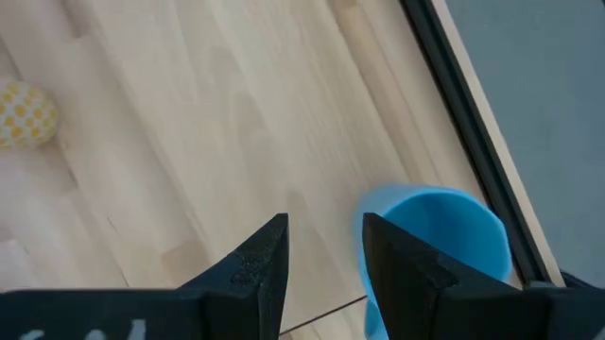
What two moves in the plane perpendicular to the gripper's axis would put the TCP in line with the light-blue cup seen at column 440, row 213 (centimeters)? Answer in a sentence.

The sideways and vertical offset from the gripper's axis to the light-blue cup seen at column 440, row 213 is 9.9 centimeters right and 5.9 centimeters down.

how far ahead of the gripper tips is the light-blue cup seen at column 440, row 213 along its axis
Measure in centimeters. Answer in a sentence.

Depth-wise, along the approach, the light-blue cup seen at column 440, row 213 lies in front of the fingers by 11.8 centimeters.

